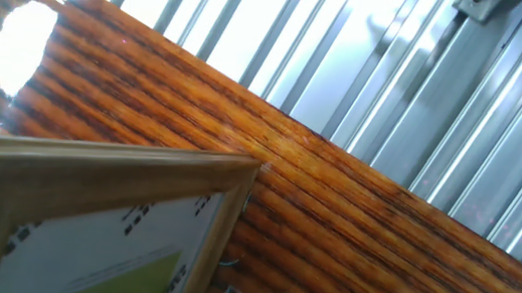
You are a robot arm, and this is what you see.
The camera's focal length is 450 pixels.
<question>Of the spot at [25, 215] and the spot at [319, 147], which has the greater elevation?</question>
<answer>It's the spot at [25, 215].</answer>
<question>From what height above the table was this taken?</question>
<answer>It's 0.381 metres up.</answer>
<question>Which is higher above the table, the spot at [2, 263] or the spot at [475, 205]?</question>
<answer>The spot at [2, 263] is higher.</answer>
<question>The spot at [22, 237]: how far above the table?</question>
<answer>Its height is 0.224 metres.</answer>
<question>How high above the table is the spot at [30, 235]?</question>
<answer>It's 0.221 metres up.</answer>
